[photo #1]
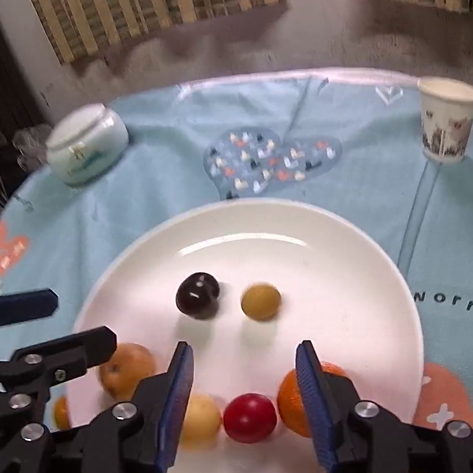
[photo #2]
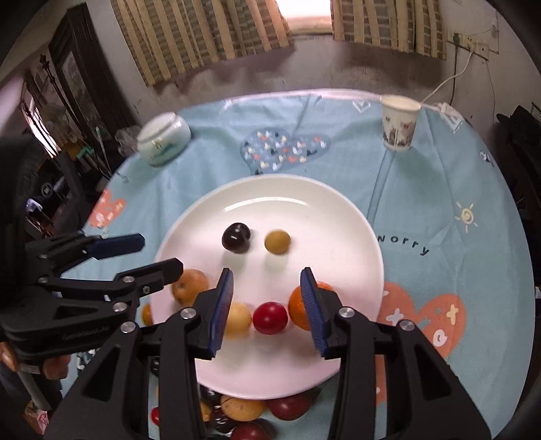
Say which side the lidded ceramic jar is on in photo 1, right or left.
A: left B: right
A
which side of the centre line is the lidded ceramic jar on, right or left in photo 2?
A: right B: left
B
